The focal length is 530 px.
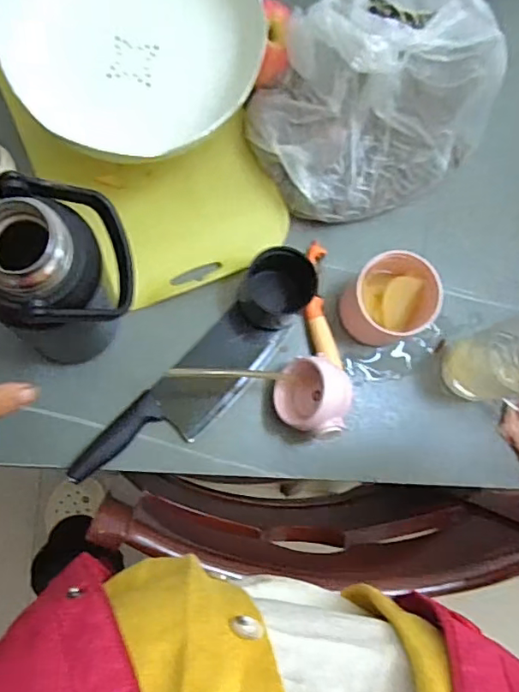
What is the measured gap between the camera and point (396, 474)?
590 millimetres

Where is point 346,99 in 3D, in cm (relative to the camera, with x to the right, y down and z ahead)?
(7.7, -23.1, 57.9)

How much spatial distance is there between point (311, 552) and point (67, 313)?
0.347m

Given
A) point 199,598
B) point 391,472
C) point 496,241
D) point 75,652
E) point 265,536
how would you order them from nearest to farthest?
point 75,652
point 199,598
point 265,536
point 391,472
point 496,241

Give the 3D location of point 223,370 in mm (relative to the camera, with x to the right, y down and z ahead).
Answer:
(-40, 28, 557)

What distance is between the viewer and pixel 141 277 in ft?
1.855

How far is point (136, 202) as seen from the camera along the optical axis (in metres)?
0.579

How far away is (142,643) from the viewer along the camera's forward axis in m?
0.218

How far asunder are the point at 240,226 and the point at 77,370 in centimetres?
22.9

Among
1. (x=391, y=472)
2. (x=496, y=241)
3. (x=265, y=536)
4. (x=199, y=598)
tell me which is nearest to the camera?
(x=199, y=598)

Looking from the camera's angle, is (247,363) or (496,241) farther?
(496,241)

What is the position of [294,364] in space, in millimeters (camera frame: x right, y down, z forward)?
(31, 22, 551)

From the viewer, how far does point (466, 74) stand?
0.545m

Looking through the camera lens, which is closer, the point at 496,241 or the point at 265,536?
the point at 265,536

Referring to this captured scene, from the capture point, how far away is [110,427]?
0.520m

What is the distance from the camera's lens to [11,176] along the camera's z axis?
35.6 cm

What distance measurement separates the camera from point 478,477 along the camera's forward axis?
0.602m

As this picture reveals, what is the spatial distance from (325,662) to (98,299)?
0.307 m

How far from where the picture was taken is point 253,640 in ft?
0.781

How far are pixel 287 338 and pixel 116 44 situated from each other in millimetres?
333

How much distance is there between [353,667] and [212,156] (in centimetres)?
50.7

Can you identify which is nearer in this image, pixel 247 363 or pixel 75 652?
pixel 75 652

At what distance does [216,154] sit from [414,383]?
1.056ft
